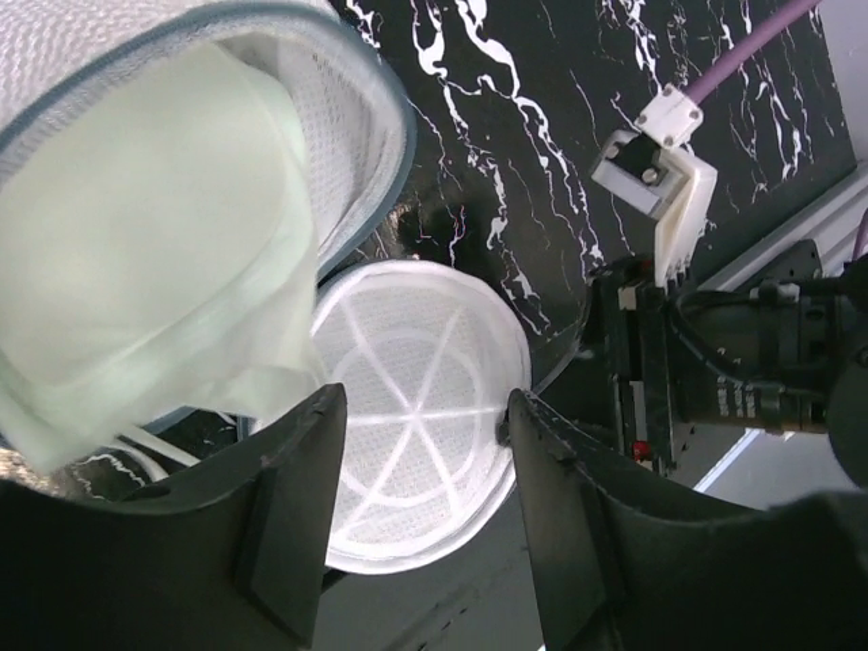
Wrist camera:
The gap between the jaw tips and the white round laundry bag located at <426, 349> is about 129 millimetres.
